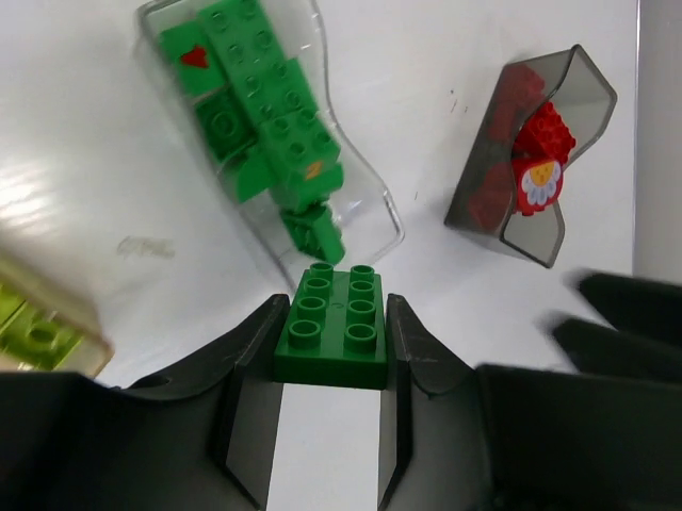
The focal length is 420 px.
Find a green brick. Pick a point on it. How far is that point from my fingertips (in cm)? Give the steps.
Where the fingertips would meet: at (323, 306), depth ≈ 14.9 cm
Green brick: at (185, 37), depth ≈ 19.8 cm
Ahead = object depth - fingertip depth = 19.8 - 14.9 = 4.9 cm
Right of the fingertips ≈ -6.8 cm
Down from the fingertips ≈ -12.3 cm
Total distance = √(ahead² + right² + down²) = √(4.9² + (-6.8)² + (-12.3)²) = 14.9 cm
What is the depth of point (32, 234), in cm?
21.1
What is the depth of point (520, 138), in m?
0.346
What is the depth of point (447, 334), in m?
0.399
